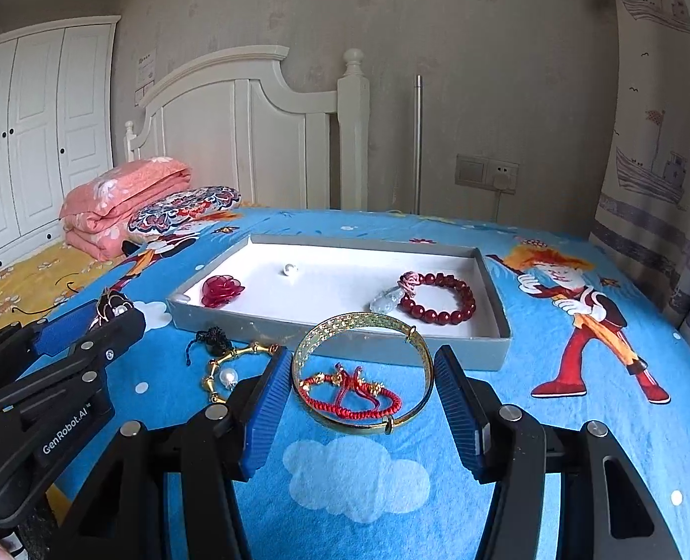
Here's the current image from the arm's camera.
Please verify whether the lens is less than 60 cm from the loose pearl at (288, 270). Return a boolean.
=> true
Is point (224, 116) nearer the camera than point (449, 195), or is it the reverse?
=> Point (449, 195) sits closer.
how far away is point (502, 306) from the loose pearl at (288, 270)
Measure in cm. Round it.
=> It comes to 23 cm.
Work out how far point (502, 306) is from the camera's viewpoint. Measure in cm. Round it.
=> It's about 23 cm away.
camera to point (612, 304) distance pls
Measure in cm. Round it.
=> Its depth is about 27 cm.
What depth would a depth sensor at the camera report for point (255, 306) (cm)? Round it.
=> About 30 cm.
So how far away from us is point (206, 276) in this picture (cm)? Round it.
=> 31 cm, roughly.
